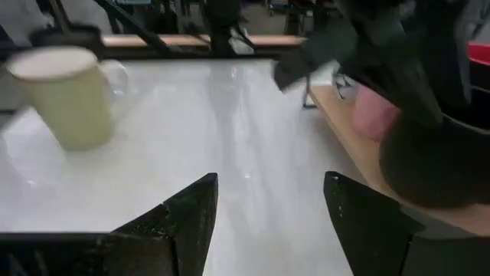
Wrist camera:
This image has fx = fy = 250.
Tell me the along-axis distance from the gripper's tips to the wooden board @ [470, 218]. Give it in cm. 10.9 cm
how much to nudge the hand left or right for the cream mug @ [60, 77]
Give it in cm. 23.1 cm to the left
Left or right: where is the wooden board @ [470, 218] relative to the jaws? right
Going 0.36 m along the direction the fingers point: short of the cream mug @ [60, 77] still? no
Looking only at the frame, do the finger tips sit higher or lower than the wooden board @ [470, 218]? higher
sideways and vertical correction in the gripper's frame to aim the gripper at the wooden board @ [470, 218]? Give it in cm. 21.6 cm to the right / 10.6 cm down
